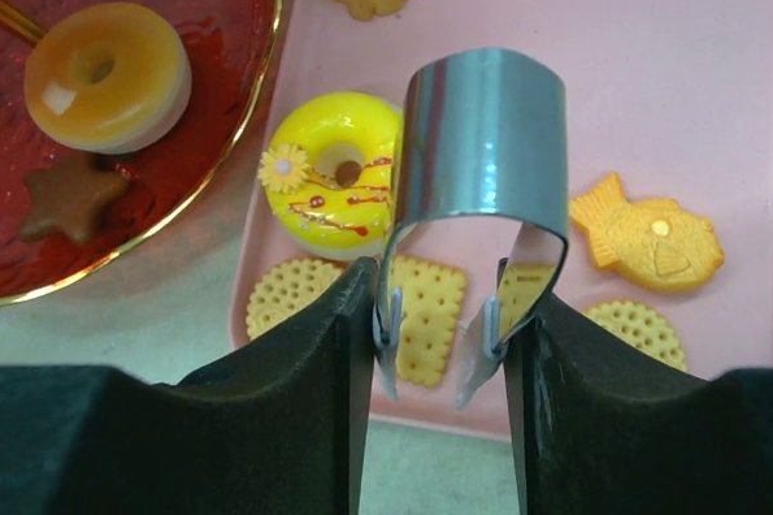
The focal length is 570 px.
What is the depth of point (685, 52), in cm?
24.3
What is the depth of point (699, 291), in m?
0.221
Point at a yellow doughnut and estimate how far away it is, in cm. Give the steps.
Position in the image: (107, 66)
Edges: (25, 78), (190, 78)
Size in pixels = 190 - 25 = 165 px
True size ≈ 6.6 cm
Depth = focal length * true size / size in pixels = 570 * 6.6 / 165 = 22.8 cm
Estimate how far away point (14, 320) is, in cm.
25.0
